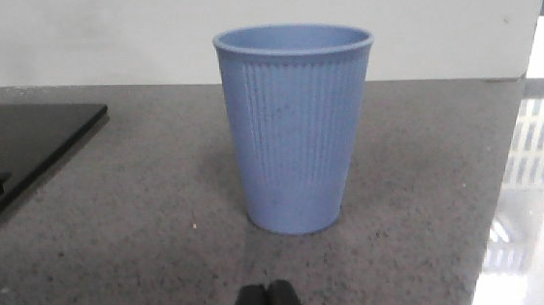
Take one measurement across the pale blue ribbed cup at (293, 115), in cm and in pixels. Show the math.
Actual size ≈ 12.4 cm
Edges: (293, 24), (293, 233)
Size in pixels = 233 - 24 = 209 px
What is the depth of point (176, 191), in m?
0.327
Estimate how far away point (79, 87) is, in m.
0.560
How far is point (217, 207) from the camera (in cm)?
30.5
